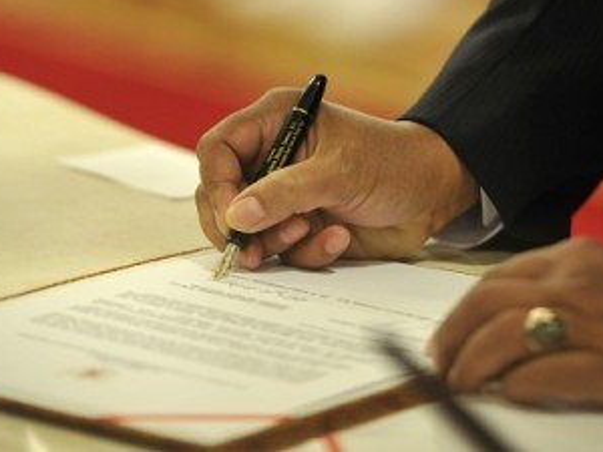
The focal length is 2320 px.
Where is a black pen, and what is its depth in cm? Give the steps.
Position in the image: (280, 157)
Edges: (216, 278), (322, 75)
Size in the image = √((322 − 216)² + (278 − 75)²) = 229 px
Real size ≈ 13.1 cm
Depth = focal length × real size ÷ size in the image = 2320 × 13.1 ÷ 229 = 132.7 cm
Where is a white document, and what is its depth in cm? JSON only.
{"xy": [183, 342], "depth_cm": 113.2}
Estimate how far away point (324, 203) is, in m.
1.312
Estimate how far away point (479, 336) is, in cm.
109.0
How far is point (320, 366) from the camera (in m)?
1.105
